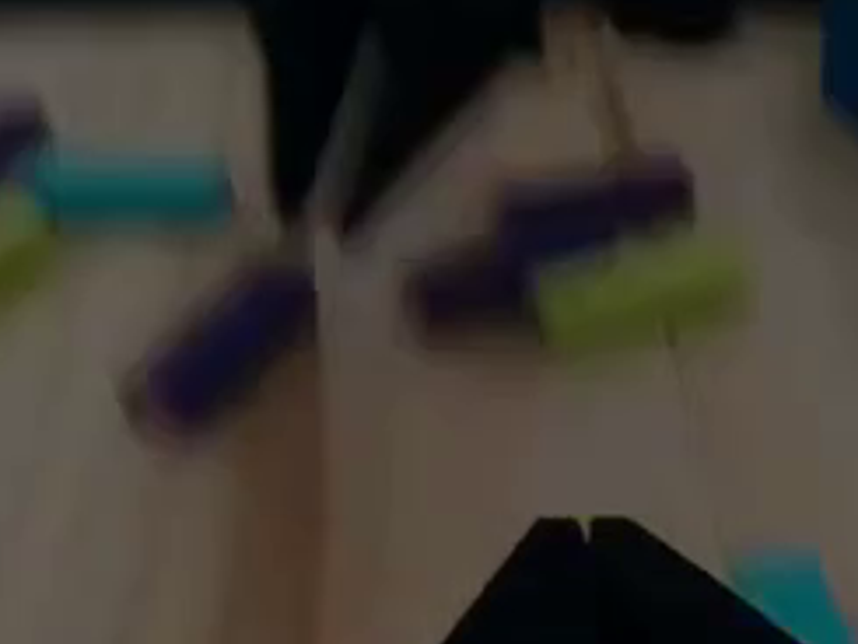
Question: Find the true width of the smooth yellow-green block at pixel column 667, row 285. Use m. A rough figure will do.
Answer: 0.03 m

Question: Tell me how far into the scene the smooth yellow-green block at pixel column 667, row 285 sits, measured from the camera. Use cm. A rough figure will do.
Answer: 39 cm

